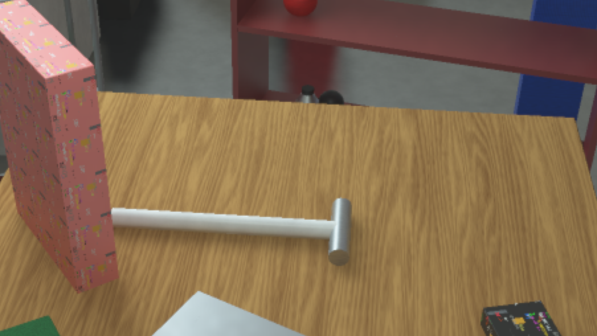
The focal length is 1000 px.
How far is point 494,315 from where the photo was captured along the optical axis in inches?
45.03

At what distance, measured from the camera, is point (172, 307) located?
3.886ft

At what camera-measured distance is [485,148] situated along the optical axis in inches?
58.56

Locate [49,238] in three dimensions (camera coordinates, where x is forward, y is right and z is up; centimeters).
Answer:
(123.1, -30.8, -8.8)

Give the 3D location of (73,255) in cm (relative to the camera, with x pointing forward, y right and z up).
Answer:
(116.8, -26.5, -10.4)

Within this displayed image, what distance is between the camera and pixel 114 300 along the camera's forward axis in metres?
1.192

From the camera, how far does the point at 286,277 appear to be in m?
1.235

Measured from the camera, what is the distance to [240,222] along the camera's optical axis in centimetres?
128.8

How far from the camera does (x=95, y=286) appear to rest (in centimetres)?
121.1

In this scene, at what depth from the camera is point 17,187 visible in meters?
1.286

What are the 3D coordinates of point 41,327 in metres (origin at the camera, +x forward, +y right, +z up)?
(1.109, -0.288, -0.179)

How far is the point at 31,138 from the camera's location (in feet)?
3.788
